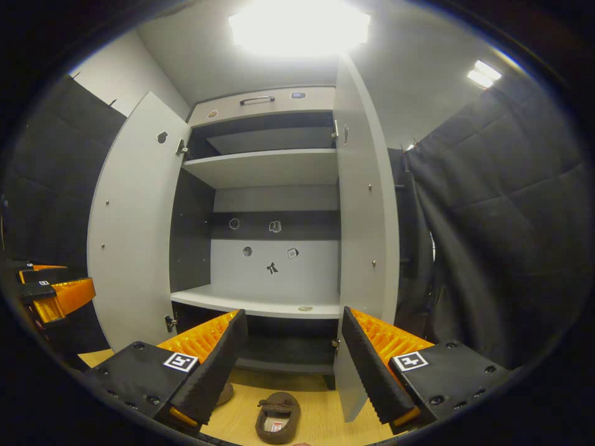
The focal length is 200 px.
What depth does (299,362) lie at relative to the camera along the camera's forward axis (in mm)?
407

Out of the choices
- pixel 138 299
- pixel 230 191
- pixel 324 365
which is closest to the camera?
pixel 138 299

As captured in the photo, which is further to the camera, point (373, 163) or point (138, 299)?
point (138, 299)

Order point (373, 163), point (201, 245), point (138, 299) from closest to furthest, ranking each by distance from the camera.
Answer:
point (373, 163) → point (138, 299) → point (201, 245)

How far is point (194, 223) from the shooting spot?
0.604 m

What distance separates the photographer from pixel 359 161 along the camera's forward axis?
273mm

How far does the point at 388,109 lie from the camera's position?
1.316 meters

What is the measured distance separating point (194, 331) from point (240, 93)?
0.773 meters

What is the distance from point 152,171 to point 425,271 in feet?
4.354

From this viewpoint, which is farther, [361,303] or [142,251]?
[142,251]

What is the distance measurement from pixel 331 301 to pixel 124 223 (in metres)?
0.556

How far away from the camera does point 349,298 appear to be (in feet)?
1.022

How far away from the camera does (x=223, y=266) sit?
69.8 cm

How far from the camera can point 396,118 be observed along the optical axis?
1.299 meters

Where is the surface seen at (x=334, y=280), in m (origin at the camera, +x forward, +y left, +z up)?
(0.655, -0.130, -0.229)

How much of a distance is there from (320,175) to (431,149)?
836 millimetres

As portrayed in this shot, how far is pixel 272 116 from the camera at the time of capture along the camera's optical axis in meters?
0.519

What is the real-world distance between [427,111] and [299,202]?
70.04 inches

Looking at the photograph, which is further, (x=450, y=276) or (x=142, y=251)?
(x=450, y=276)

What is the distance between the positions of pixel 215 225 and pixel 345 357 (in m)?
0.671

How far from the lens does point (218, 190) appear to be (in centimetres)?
76.3

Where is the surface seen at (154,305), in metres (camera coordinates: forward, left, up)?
(0.355, 0.356, -0.231)

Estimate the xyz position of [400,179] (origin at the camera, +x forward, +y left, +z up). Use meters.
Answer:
(1.167, -0.684, 0.329)
